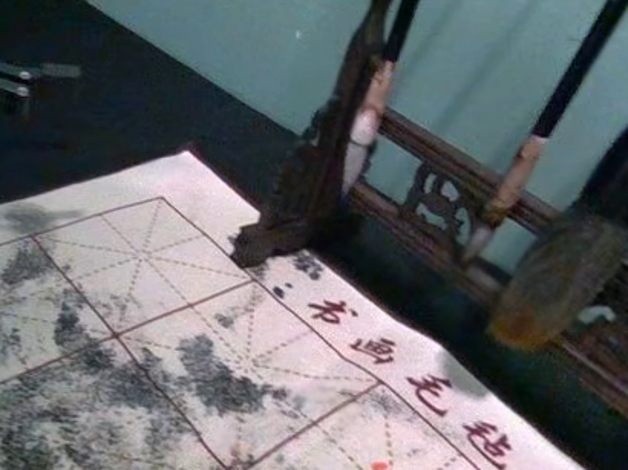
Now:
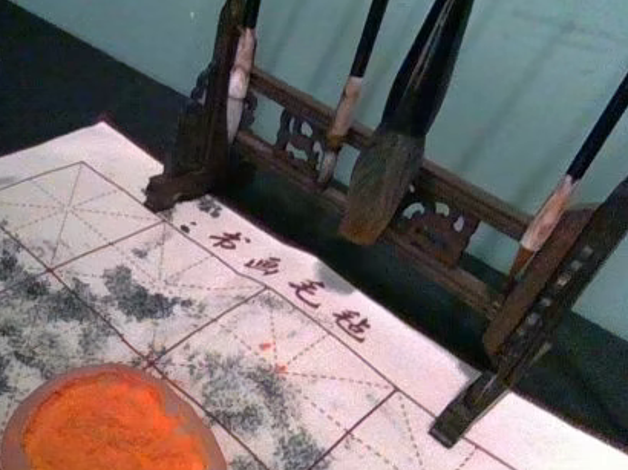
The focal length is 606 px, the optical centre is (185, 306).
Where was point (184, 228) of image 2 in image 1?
[278, 292]
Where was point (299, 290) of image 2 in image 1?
[420, 388]
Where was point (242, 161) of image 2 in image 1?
[350, 213]
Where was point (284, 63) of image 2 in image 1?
[405, 99]
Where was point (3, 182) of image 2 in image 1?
[70, 217]
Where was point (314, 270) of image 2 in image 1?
[438, 361]
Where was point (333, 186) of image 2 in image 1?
[480, 266]
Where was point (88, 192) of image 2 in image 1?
[166, 236]
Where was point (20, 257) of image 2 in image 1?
[82, 316]
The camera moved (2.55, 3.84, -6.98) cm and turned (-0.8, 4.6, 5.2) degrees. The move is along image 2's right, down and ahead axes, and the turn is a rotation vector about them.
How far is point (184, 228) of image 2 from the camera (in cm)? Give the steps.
Same point in image 1: (278, 292)
Lens distortion: small
With the camera's turn undone = (278, 292) rotated by (0.8, -4.6, -5.2) degrees = (227, 278)
Parallax in y = 278 − 228 = 50 px
Pixels from centre = 278 − 306 = -28 px
Depth = (focal length × move down − pixels from centre × move ahead) ÷ parallax = (606 × 3.84 − (-28) × (-6.98)) ÷ 50 = (2327.04 − 195.44) ÷ 50 = 2131.6 ÷ 50 = 42.6 cm
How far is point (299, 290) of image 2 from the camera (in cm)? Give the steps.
Same point in image 1: (420, 388)
Lens distortion: small
With the camera's turn undone = (420, 388) rotated by (0.8, -4.6, -5.2) degrees = (371, 358)
Parallax in x = 371 − 299 = 72 px
Pixels from centre = 371 − 185 = 186 px
Depth = (focal length × move right − pixels from centre × move ahead) ÷ parallax = (606 × 2.55 − 186 × (-6.98)) ÷ 72 = (1545.3 − (-1298.28)) ÷ 72 = 2843.58 ÷ 72 = 39.5 cm
